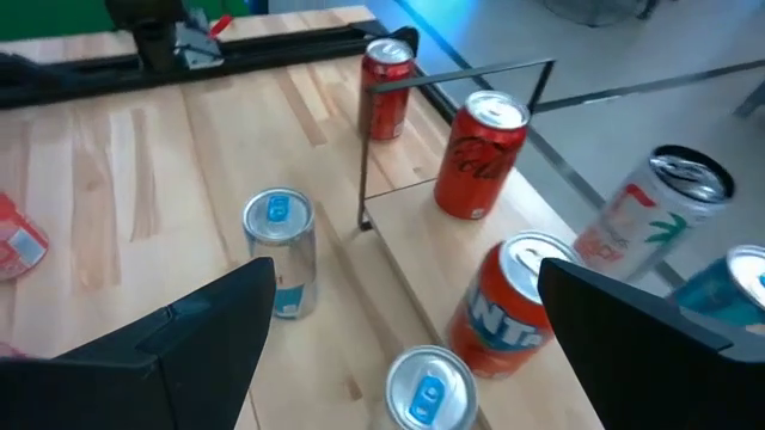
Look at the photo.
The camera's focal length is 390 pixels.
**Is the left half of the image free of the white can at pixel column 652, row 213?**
Yes

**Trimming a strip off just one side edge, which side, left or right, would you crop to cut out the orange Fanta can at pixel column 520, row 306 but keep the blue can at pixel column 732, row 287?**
Left

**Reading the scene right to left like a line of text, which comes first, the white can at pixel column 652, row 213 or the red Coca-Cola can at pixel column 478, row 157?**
The white can

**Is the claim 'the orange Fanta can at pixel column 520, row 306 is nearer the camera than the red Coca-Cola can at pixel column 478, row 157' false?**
No

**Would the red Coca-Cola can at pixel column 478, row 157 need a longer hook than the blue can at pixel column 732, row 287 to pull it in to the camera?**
Yes

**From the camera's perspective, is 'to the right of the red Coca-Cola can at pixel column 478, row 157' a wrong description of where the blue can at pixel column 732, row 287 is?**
No

